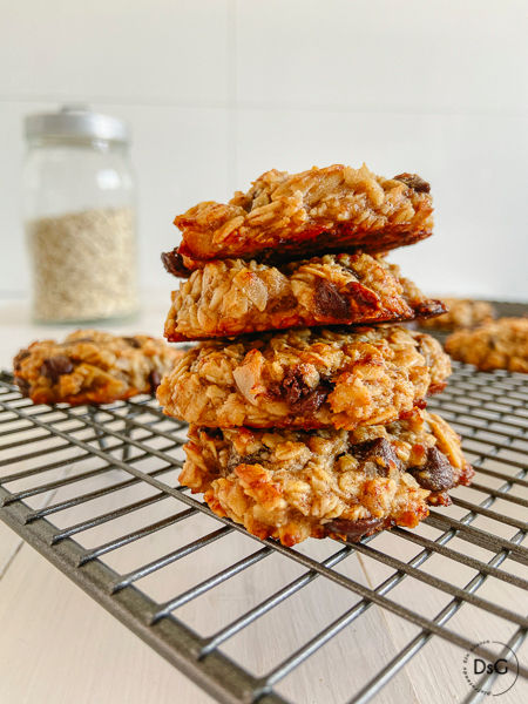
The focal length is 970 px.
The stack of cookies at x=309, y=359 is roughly 7.3 cm across.
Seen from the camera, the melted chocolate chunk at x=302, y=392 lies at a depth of 24.4 cm.
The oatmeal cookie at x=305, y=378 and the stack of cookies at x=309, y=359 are 0.6 cm apart.
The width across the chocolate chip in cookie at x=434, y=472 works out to 1.1 cm.
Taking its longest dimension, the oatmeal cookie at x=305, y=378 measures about 7.7 cm.
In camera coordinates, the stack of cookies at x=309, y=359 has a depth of 24.9 cm.
